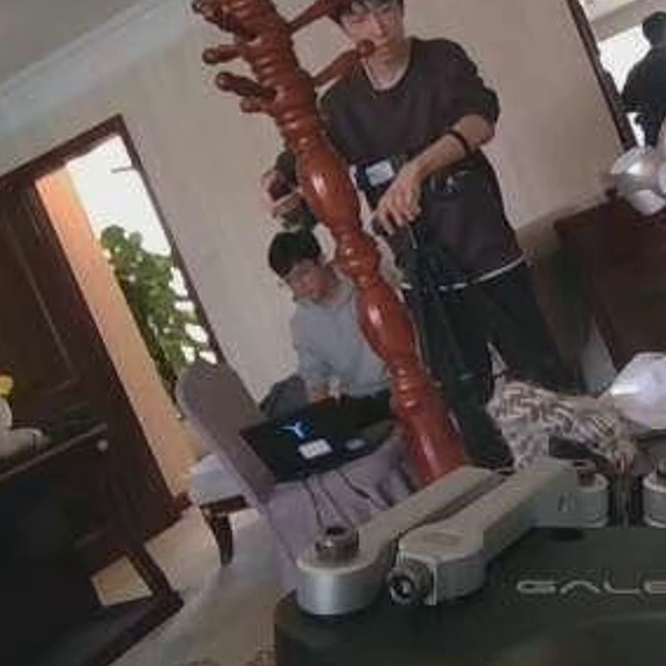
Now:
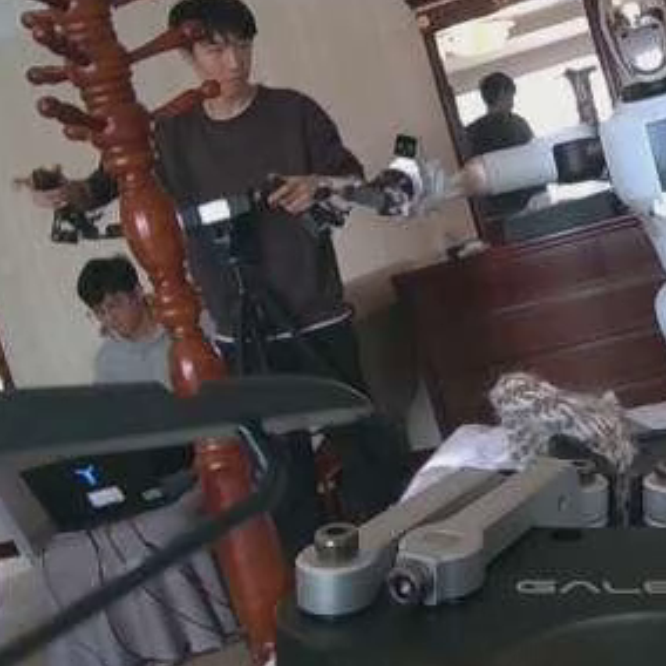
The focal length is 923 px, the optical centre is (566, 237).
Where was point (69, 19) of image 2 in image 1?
out of view
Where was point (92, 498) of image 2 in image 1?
[303, 451]
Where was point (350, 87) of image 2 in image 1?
[495, 43]
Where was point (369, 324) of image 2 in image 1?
[539, 269]
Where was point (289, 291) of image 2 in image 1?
[460, 243]
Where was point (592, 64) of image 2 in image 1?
out of view
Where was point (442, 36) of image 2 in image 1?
out of view
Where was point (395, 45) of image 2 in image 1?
out of view
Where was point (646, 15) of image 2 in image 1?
out of view
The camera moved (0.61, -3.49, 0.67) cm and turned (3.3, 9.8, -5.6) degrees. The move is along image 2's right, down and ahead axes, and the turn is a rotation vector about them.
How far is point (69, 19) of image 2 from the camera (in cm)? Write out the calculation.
In image 1: out of view, so can't triangulate
Estimated depth ≈ 132.2 cm
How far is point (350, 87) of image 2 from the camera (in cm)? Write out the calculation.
In image 1: (495, 43)
Lens distortion: small
Without the rotation = (495, 43) rotated by (-3.3, -9.8, 5.6) degrees = (352, 80)
Parallax in y = 80 − 87 = -7 px, too small to triangulate
Estimated depth ≈ 376.9 cm
